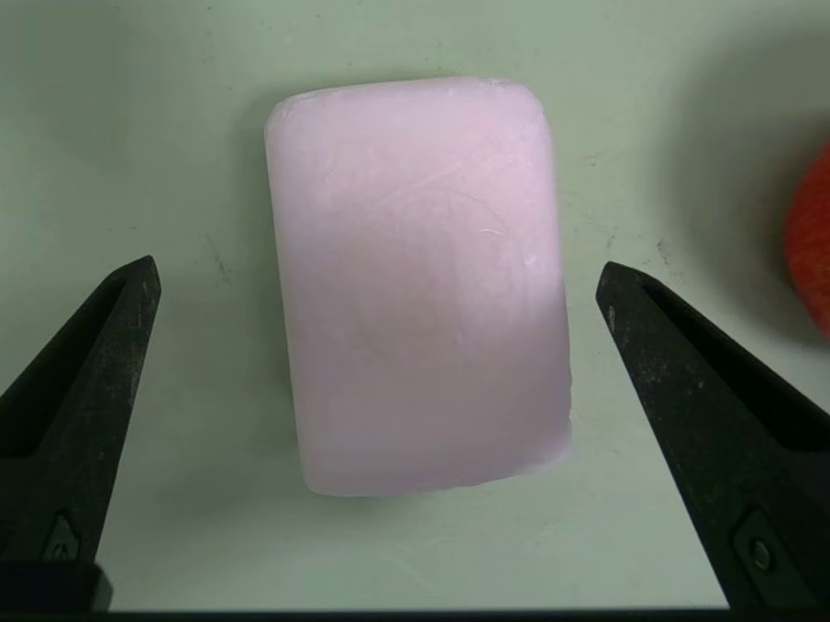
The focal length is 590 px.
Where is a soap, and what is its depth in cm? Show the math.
Position in the image: (411, 160)
Edge pixels: (402, 82), (442, 488)
Size in pixels = √((442 − 402)² + (488 − 82)²) = 408 px
Physical size ≈ 8.5 cm
Depth = focal length × physical size ÷ size in pixels = 590 × 8.5 ÷ 408 = 12.3 cm
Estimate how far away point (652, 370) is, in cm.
10.2
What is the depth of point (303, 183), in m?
0.120
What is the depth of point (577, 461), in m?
0.152
